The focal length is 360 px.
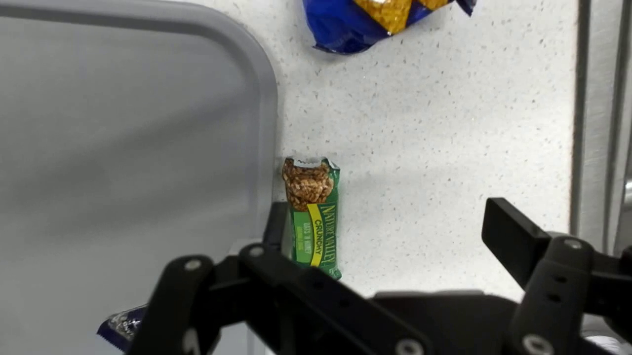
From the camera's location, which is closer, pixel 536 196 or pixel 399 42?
pixel 399 42

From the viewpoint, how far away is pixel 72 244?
1.040ft

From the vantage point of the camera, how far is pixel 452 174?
0.999 feet

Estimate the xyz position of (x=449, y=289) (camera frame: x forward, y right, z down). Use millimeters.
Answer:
(365, 131, 118)

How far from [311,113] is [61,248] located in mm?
253

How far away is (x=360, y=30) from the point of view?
0.206 metres

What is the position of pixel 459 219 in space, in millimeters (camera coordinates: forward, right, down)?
(327, 127, 42)

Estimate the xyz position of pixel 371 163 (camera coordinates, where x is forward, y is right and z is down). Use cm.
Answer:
(29.6, 4.2, -0.8)

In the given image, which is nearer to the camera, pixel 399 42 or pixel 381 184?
pixel 399 42

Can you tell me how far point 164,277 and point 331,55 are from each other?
0.197 metres

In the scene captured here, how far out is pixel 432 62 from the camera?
0.259 metres

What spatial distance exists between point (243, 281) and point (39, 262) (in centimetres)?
32.0

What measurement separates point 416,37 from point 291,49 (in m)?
0.088

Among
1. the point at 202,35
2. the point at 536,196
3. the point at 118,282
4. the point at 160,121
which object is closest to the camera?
the point at 202,35

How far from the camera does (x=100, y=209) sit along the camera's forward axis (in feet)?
0.988

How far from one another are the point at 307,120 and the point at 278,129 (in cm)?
2.4

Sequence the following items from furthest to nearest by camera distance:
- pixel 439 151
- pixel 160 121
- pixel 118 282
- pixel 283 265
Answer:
pixel 118 282
pixel 439 151
pixel 160 121
pixel 283 265

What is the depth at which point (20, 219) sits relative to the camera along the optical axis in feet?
0.993

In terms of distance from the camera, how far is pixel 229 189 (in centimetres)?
29.8

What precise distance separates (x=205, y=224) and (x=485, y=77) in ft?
0.836

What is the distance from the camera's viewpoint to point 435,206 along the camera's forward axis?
0.319 metres

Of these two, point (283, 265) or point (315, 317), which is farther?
point (283, 265)

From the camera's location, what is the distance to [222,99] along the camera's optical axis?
10.34 inches
